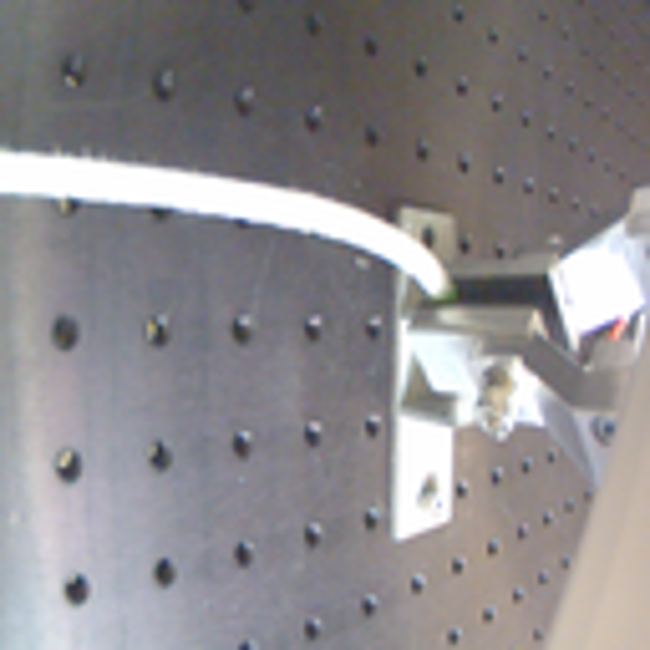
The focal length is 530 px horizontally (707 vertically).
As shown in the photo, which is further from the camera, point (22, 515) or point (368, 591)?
point (368, 591)

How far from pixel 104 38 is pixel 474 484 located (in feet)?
0.582

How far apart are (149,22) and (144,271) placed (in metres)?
0.050

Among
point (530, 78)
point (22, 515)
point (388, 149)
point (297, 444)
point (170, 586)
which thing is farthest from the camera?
point (530, 78)

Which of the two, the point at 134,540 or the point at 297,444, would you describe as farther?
the point at 297,444

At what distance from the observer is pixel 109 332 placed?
4.83 inches

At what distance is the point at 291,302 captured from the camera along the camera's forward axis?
154 mm

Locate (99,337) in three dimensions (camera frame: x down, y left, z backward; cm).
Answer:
(0.2, 5.3, -12.1)

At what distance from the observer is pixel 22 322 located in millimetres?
110

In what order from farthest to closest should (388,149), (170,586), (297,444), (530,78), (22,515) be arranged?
(530,78)
(388,149)
(297,444)
(170,586)
(22,515)

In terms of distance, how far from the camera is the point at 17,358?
0.359ft

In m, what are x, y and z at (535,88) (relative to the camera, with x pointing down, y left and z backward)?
(-0.085, -0.104, -0.235)

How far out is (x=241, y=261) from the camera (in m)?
0.144

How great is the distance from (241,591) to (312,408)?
0.046m

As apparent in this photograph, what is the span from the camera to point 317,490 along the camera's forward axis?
6.27 inches

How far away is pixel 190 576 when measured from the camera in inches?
5.29

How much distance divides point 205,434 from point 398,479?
71mm

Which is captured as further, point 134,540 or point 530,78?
point 530,78

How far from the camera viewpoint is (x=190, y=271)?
0.135 metres

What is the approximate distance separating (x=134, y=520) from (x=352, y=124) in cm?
11.1

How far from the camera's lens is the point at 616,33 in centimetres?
30.3

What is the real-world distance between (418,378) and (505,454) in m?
0.065

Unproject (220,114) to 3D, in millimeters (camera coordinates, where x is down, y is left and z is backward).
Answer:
(-43, 27, -140)
